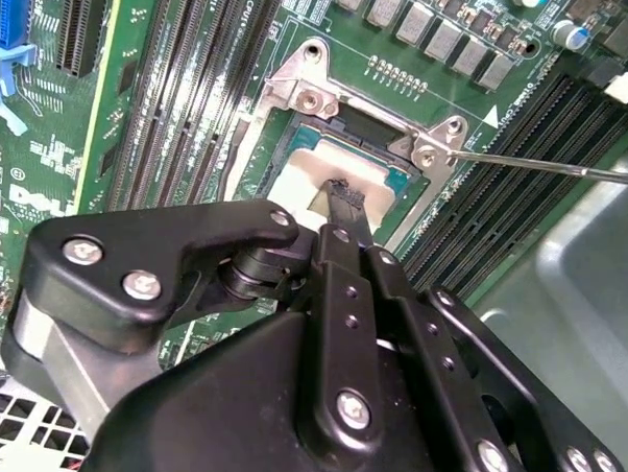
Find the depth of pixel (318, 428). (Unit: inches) Approximately 2.4 in.
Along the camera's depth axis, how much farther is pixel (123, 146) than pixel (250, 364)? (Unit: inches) Approximately 2.9 in.
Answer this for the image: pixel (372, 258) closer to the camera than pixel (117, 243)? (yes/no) No.
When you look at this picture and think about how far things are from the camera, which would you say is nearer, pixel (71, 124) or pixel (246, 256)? Pixel (246, 256).
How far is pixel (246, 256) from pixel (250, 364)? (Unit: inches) Approximately 1.6 in.
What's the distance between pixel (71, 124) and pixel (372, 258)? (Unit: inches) Approximately 4.5 in.
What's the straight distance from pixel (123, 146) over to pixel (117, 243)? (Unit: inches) Approximately 3.2 in.
